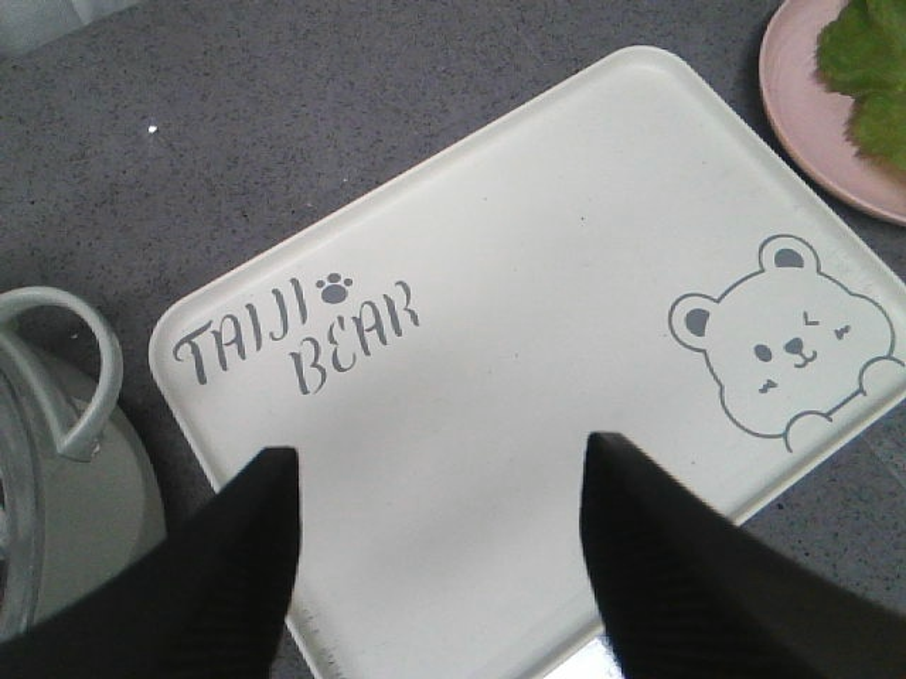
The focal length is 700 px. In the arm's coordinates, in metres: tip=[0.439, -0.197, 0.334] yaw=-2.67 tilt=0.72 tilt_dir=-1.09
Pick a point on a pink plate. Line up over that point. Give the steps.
Pink plate: pixel (807, 113)
Going straight down, the gripper lands at: (430, 534)
Gap right in the image ≈ 0.236 m
Gap up in the image ≈ 0.253 m
Image right, in the arm's axes = (cos(yaw), sin(yaw)) = (cos(-2.67), sin(-2.67)) = (-0.891, -0.454)
Image up, in the arm's axes = (-sin(yaw), cos(yaw)) = (0.454, -0.891)
Move = gap right × image right + gap up × image up = 0.236 × (-0.891, -0.454) + 0.253 × (0.454, -0.891) = (-0.095, -0.333) m
Target = tip + move = (0.439, -0.197) + (-0.095, -0.333) = (0.344, -0.530) m
Distance to move = √((-0.095)² + (-0.333)²) = 0.346 m
Already lined up (within 0.02 m)? 0.346 ≥ 0.02, so no
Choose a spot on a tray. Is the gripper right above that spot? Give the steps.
Tray: pixel (612, 262)
Going straight down, the gripper lands at: (430, 534)
Gap right in the image ≈ 0.106 m
Gap up in the image ≈ 0.153 m
Image right, in the arm's axes = (cos(yaw), sin(yaw)) = (cos(-2.67), sin(-2.67)) = (-0.891, -0.454)
Image up, in the arm's axes = (-sin(yaw), cos(yaw)) = (0.454, -0.891)
Move = gap right × image right + gap up × image up = 0.106 × (-0.891, -0.454) + 0.153 × (0.454, -0.891) = (-0.025, -0.184) m
Target = tip + move = (0.439, -0.197) + (-0.025, -0.184) = (0.414, -0.381) m
Distance to move = √((-0.025)² + (-0.184)²) = 0.186 m
Lined up (within 0.02 m)? 0.186 ≥ 0.02, so no
